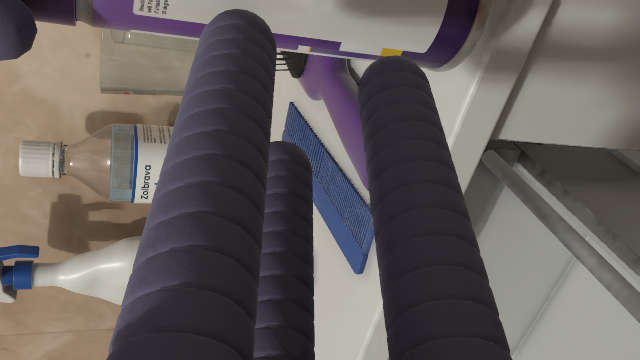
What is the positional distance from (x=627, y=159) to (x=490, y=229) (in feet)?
0.343

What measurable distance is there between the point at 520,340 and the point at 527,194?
0.770 feet

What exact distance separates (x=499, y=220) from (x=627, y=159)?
96 mm

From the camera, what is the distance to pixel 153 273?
6.6 cm

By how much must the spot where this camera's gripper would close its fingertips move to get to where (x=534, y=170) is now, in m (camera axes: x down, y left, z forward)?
(0.017, -0.139, 0.210)

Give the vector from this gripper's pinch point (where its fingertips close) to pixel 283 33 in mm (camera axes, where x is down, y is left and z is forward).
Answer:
(-21, 7, 27)

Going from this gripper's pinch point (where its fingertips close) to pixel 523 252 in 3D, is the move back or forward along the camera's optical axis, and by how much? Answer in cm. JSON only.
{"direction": "forward", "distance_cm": 28.4}

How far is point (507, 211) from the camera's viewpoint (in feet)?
1.280

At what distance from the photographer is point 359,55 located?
7.20 inches

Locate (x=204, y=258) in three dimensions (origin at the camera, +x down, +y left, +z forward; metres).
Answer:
(0.010, 0.014, 0.068)

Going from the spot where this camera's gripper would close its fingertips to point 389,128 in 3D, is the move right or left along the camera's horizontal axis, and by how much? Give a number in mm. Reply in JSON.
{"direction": "right", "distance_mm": 17}

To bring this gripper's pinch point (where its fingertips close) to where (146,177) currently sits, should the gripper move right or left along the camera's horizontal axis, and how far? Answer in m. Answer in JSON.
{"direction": "left", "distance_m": 0.177}

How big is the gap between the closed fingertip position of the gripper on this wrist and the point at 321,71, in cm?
21.2

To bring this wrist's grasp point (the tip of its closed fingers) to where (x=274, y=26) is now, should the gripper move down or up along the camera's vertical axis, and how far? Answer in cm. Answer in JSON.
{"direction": "up", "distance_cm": 2.2}

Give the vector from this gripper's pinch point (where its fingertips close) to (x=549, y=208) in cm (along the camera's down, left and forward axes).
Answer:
(3.8, -12.9, 16.4)

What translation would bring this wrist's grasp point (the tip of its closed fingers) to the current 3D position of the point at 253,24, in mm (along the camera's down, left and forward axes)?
(-9, 10, -24)

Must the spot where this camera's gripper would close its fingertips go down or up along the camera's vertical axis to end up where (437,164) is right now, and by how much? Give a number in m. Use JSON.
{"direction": "down", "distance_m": 0.020}

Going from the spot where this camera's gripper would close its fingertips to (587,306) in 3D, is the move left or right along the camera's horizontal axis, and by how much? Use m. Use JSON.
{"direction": "right", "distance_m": 0.213}

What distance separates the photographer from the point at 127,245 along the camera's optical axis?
2.117ft

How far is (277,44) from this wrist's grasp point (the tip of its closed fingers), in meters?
0.039
